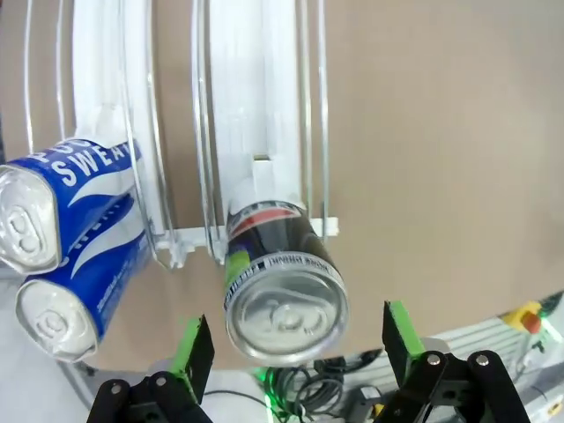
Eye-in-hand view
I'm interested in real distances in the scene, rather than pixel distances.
distance from pixel (151, 155) to pixel (210, 304) is roughly 0.150 m
From the viewpoint of this photo, pixel (284, 187) is 0.256 m away.
The distance between the camera and pixel (210, 304) comes out to 0.295 m.
Pixel (195, 89) appears at a camera distance of 0.221 m.
The vector from pixel (357, 304) to pixel (284, 187) has a length of 0.151 m.
Measured from the camera, pixel (151, 155) is 0.230 m away.
Measured from the camera, pixel (357, 304) is 0.322 m away.
Pixel (489, 259) has a depth from the camera of 0.333 m.
